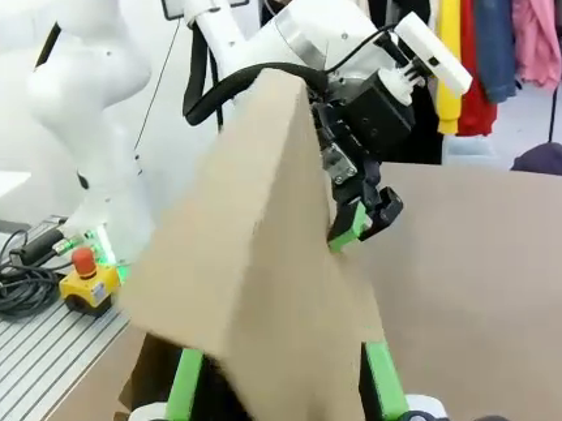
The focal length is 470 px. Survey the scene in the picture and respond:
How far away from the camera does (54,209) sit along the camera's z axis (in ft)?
7.154

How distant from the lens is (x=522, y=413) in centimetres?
32.5

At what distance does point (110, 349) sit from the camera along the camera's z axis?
44.6 cm

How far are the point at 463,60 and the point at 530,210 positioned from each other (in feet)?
3.666

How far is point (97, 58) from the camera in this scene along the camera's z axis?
0.717 meters

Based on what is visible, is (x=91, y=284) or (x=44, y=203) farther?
(x=44, y=203)

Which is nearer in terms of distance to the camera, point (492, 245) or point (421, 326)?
point (421, 326)

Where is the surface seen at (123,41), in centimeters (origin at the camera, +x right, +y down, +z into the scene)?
(-27.8, -30.3, 77.0)

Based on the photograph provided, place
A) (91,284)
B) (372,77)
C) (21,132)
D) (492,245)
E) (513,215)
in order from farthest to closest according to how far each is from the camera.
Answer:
(21,132) → (91,284) → (513,215) → (492,245) → (372,77)

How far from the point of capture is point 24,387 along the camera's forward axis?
1.866 feet

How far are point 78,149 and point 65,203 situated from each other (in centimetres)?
159.4

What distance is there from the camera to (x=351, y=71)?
403mm

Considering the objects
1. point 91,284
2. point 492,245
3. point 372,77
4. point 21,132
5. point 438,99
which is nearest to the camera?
point 372,77

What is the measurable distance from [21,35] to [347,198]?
7.304 feet

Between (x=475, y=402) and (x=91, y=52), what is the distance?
73.2cm

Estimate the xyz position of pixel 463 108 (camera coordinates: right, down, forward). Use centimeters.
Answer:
(67.6, -38.2, 163.9)

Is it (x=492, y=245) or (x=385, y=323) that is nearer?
(x=385, y=323)

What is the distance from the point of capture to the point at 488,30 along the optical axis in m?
1.485

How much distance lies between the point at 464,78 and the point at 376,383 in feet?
0.995

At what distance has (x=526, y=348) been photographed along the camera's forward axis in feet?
1.285

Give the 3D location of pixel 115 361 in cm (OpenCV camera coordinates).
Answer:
(-16.4, 14.9, 43.1)

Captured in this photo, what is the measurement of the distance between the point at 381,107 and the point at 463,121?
1459 millimetres

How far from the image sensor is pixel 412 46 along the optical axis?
348 millimetres
